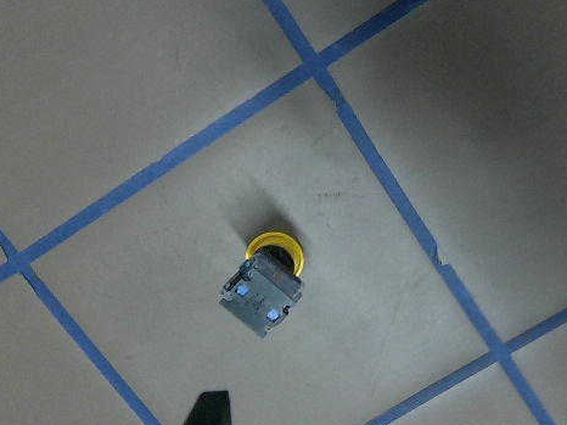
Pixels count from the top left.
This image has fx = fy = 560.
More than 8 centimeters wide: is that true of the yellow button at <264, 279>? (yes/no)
No.
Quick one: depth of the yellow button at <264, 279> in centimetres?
About 30.3 centimeters.
